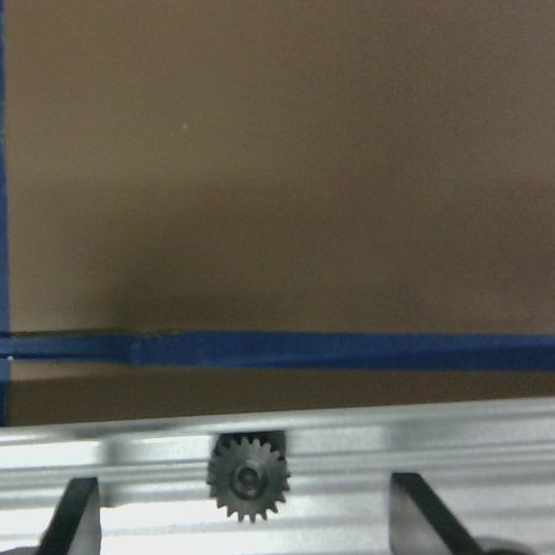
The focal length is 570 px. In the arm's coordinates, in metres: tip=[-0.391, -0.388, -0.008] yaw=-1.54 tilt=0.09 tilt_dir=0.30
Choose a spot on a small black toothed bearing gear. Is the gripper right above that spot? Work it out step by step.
Small black toothed bearing gear: pixel (248, 469)
Where the gripper would land: (241, 497)
Error right in the image ≈ 0.001 m
Error up in the image ≈ 0.012 m
Image right, in the arm's axes = (cos(yaw), sin(yaw)) = (cos(-1.54), sin(-1.54)) = (0.031, -1.000)
Image up, in the arm's axes = (-sin(yaw), cos(yaw)) = (1.000, 0.031)
Move = error right * image right + error up * image up = 0.001 * (0.031, -1.000) + 0.012 * (1.000, 0.031) = (0.012, -0.001) m
Goal = tip + move = (-0.391, -0.388) + (0.012, -0.001) = (-0.379, -0.389) m
Distance to move = sqrt(0.012^2 + (-0.001)^2) = 0.012 m
Lined up (within 0.02 m)? 0.012 < 0.02, so yes
